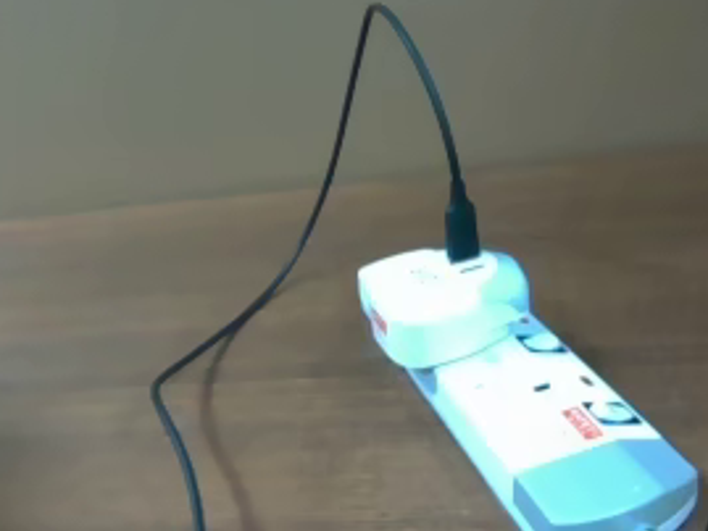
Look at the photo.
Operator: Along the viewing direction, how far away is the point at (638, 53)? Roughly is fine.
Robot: Around 0.59 m.
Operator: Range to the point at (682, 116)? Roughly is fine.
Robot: That's 0.61 m.
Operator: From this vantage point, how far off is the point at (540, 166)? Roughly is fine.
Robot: Close to 0.61 m.
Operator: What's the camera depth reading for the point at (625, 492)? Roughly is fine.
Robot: It's roughly 0.31 m from the lens.
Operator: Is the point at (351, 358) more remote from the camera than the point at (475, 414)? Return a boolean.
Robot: true
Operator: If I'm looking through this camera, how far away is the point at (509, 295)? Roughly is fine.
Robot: Maybe 0.38 m.
